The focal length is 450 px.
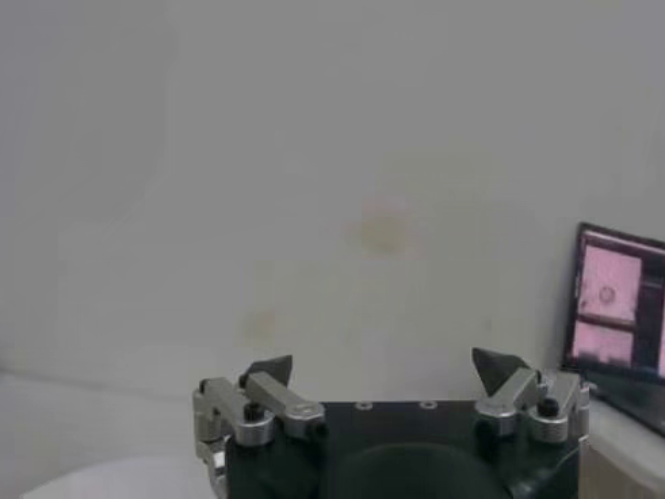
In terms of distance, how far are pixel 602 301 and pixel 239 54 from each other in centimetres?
71.5

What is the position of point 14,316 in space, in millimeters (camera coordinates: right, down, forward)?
(-454, 96, 666)

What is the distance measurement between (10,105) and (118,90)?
151 millimetres

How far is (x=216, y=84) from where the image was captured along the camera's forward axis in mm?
691

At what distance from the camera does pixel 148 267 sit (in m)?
0.680

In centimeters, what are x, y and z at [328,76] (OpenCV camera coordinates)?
(-0.5, -26.6, 69.6)

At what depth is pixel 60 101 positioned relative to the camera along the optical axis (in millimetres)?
683

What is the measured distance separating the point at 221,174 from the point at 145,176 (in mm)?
109

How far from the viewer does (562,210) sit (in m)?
0.742

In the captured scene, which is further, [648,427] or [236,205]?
[236,205]

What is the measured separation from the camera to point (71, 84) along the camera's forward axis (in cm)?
68.4

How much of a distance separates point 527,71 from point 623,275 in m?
0.388

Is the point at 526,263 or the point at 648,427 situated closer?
the point at 648,427

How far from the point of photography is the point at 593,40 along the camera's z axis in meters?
0.736

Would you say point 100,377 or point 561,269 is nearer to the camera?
point 100,377

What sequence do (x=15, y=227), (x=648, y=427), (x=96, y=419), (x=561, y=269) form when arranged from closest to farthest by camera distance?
1. (x=648, y=427)
2. (x=96, y=419)
3. (x=15, y=227)
4. (x=561, y=269)

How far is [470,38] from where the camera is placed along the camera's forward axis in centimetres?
71.5

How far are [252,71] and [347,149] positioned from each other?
18.5 cm

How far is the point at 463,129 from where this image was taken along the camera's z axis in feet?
2.356

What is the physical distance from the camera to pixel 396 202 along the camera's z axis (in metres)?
0.712

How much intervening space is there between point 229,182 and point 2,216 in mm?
329

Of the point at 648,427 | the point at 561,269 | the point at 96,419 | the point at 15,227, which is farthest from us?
the point at 561,269

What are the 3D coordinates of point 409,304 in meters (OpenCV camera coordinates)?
(0.127, 0.090, 0.723)
